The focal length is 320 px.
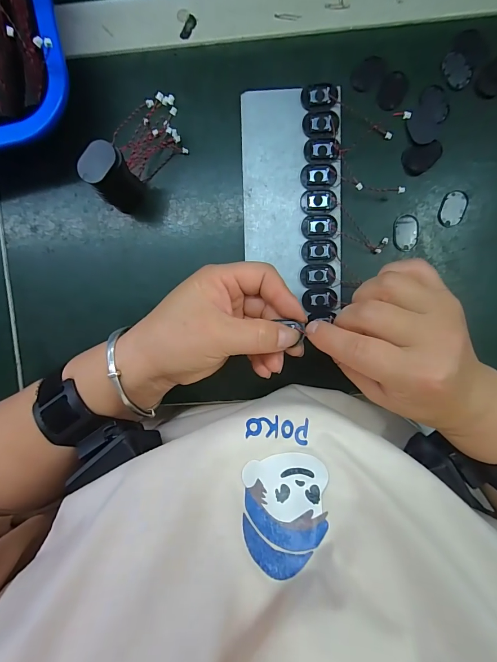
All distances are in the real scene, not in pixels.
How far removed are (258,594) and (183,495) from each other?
6.0 centimetres

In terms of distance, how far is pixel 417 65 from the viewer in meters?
0.258

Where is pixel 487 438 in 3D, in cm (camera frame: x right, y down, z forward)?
(15.6, 7.1, 21.2)

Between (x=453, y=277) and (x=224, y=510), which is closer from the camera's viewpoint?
(x=224, y=510)

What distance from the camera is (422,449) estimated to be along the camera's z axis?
0.797ft

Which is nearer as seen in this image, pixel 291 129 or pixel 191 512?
pixel 191 512

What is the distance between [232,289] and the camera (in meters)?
0.208

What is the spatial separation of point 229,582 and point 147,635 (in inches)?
1.52

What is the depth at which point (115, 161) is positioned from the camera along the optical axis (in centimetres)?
21.4

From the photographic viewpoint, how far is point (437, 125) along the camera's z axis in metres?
0.259

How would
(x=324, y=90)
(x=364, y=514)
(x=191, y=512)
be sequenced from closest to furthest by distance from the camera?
(x=191, y=512), (x=364, y=514), (x=324, y=90)

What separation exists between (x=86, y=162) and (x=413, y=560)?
304 millimetres

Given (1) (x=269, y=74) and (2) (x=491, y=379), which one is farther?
(1) (x=269, y=74)

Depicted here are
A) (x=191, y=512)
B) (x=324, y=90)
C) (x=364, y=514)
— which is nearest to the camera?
(x=191, y=512)

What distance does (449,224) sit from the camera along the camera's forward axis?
26.6 centimetres

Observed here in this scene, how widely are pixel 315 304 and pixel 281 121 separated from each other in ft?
0.489

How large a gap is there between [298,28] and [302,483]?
339 mm

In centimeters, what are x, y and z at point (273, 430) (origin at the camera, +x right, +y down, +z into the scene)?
(1.6, 6.5, 21.1)

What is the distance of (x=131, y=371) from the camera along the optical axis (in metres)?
0.204

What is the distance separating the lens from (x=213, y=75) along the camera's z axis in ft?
0.853

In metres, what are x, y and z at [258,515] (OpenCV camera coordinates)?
(0.006, 0.105, 0.184)

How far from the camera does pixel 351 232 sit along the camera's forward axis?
26.6cm

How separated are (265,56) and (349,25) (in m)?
0.072
